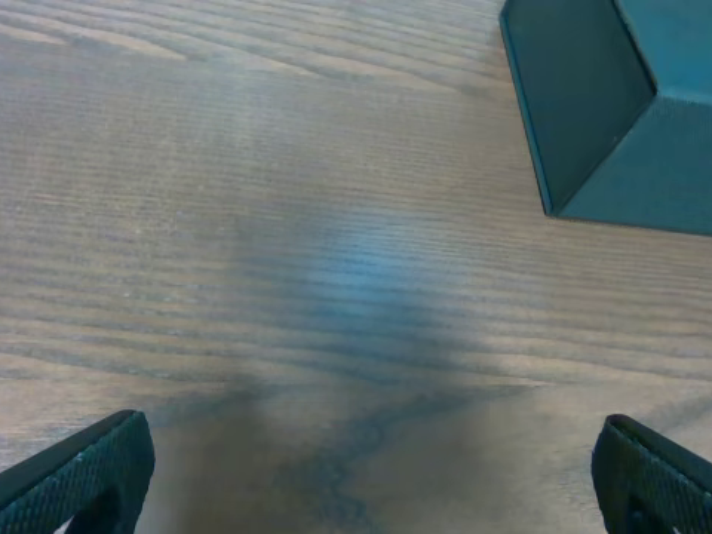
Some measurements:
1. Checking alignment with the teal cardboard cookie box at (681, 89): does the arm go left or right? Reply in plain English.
In the photo, the teal cardboard cookie box at (681, 89) is found to the right of the gripper.
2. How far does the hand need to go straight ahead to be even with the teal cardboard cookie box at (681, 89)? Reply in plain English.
Looking down the gripper's axis, the fingertips are behind the teal cardboard cookie box at (681, 89) by 125 millimetres.
